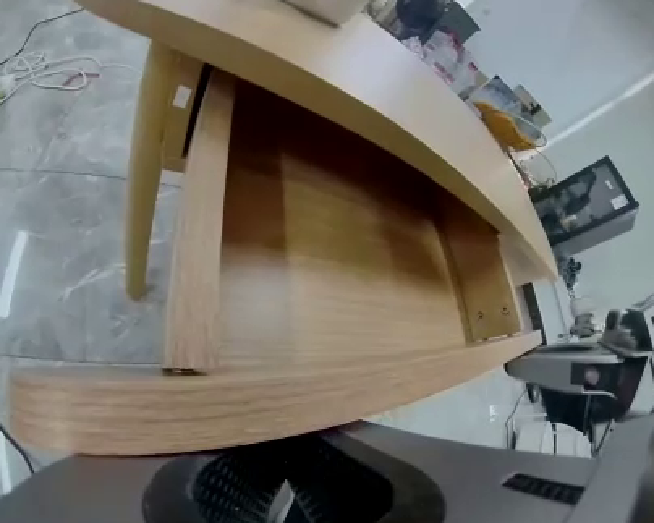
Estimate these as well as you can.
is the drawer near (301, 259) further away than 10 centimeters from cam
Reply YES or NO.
YES.
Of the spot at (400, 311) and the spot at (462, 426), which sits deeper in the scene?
spot at (462, 426)
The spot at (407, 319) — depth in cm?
23.6
